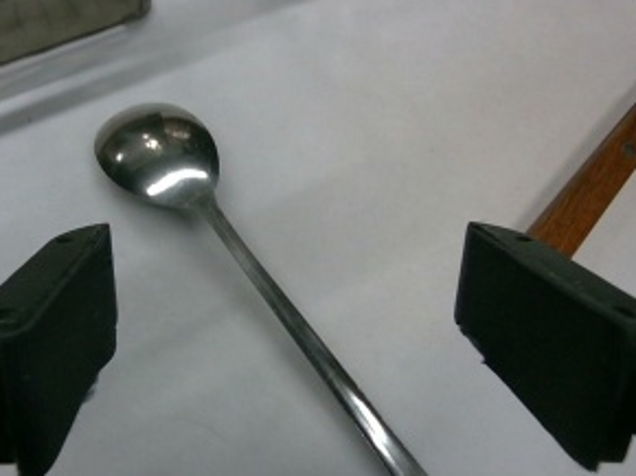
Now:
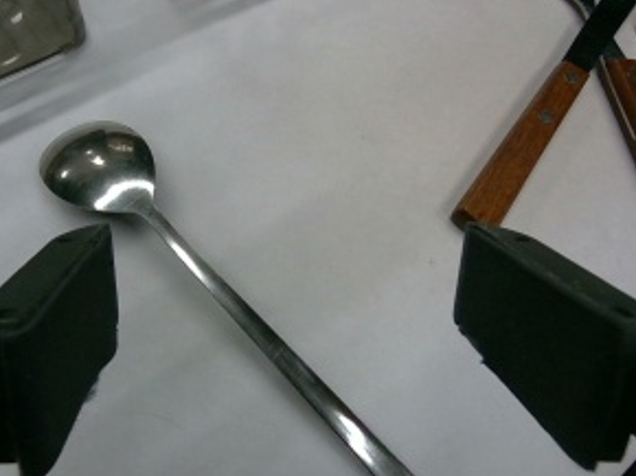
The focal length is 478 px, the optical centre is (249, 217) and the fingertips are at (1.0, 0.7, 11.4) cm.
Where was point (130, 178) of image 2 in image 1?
[186, 168]
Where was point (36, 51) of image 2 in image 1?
[97, 19]
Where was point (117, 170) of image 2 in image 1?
[173, 157]
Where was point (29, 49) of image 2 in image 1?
[91, 17]
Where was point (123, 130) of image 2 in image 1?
[182, 115]
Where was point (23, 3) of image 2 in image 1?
out of view
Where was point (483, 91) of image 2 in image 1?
[562, 112]
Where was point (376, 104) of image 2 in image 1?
[448, 115]
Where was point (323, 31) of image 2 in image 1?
[400, 29]
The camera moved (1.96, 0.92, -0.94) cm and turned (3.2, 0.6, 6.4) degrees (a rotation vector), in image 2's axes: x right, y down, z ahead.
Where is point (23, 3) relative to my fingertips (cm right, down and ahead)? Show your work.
Same point in image 1: out of view, so can't triangulate
Estimated depth ≈ 16.5 cm
Right of the camera ≈ -7.9 cm
Down from the camera ≈ -7.5 cm
Offset = (right, down, depth) - fingertips = (-7.9, -7.5, 16.5) - (1.0, 0.7, 11.4) = (-8.9, -8.2, 5.1) cm
Between the fingers? no
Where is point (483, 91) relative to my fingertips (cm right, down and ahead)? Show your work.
Same point in image 1: (562, 112)
Lens distortion: small
Corrected for the turn = (562, 112) rotated by (-3.2, -0.6, -6.4) degrees = (539, 107)
Disparity in x = 539 - 483 = 56 px
Pixels from centre = 539 - 249 = 290 px
Depth = (focal length × move right - pixels from centre × move ahead) / disparity = (478 × 1.96 - 290 × (-0.94)) / 56 = (936.88 - (-272.6)) / 56 = 1209.48 / 56 = 21.6 cm
Right of the camera ≈ 10.7 cm
Down from the camera ≈ -5.8 cm
Offset = (right, down, depth) - fingertips = (10.7, -5.8, 21.6) - (1.0, 0.7, 11.4) = (9.7, -6.5, 10.2) cm
Between the fingers? no
